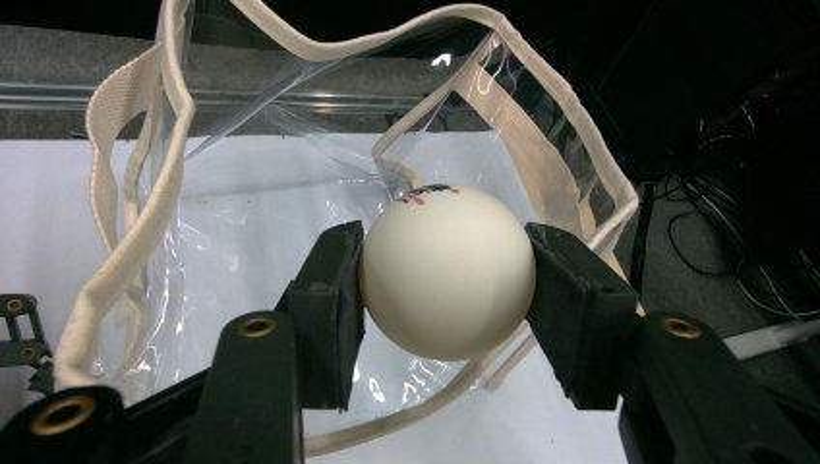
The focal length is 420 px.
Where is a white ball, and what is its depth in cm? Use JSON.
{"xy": [447, 258], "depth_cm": 8.1}
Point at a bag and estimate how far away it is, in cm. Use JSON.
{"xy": [200, 192], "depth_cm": 34.8}
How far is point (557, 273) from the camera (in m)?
0.08
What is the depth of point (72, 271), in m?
0.29
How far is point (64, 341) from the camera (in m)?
0.09
